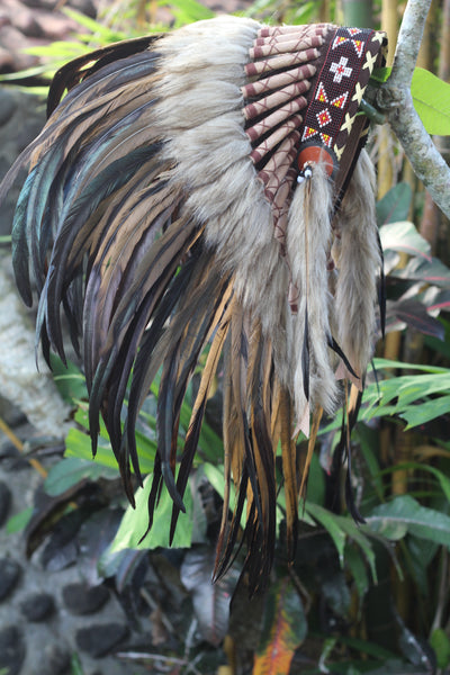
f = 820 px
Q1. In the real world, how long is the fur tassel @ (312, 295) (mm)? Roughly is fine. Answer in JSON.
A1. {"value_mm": 227}

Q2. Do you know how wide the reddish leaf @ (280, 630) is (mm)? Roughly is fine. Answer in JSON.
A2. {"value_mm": 61}

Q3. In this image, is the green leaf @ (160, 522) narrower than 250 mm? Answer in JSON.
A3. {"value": true}

